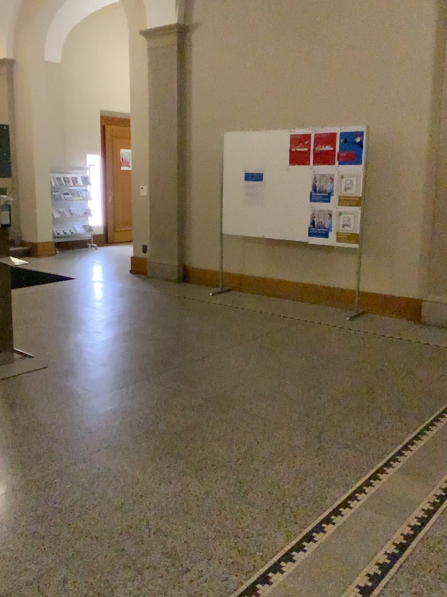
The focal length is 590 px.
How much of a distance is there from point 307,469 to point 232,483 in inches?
15.9

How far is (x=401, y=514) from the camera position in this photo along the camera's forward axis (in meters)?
2.62

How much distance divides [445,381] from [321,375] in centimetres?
87

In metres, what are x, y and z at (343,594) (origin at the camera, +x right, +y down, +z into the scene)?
(0.42, 1.04, 2.12)

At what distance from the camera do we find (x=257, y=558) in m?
2.31

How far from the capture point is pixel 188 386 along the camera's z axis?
4081 millimetres

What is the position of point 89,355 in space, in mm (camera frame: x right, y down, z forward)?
(-1061, 452, 4641)

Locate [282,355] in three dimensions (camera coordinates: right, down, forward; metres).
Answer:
(0.48, 0.46, 4.76)

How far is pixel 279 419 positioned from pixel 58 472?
52.6 inches

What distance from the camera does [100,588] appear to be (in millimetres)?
2129

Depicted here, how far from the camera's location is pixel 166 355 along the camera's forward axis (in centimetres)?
469

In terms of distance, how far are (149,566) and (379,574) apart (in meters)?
0.86

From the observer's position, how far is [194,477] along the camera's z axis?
2895mm

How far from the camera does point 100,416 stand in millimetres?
3559

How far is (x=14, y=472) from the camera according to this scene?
9.51ft

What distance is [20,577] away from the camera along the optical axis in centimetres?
218
